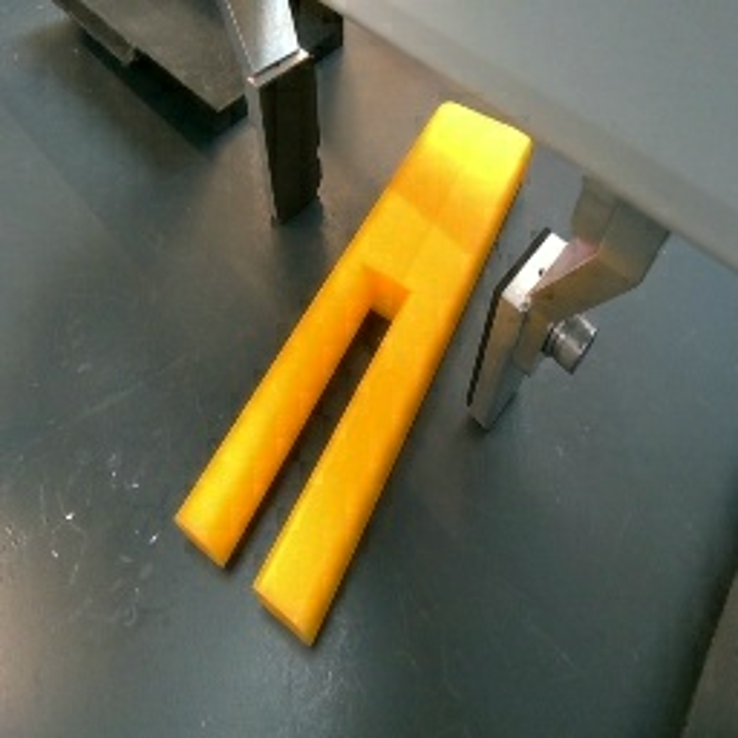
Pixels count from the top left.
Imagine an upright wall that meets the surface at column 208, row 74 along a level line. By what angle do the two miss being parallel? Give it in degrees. 90
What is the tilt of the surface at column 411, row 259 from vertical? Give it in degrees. 90
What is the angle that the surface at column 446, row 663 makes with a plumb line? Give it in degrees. 90
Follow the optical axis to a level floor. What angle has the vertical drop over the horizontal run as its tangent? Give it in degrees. 56
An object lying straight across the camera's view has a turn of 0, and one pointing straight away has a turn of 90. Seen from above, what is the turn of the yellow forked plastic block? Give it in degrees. 60
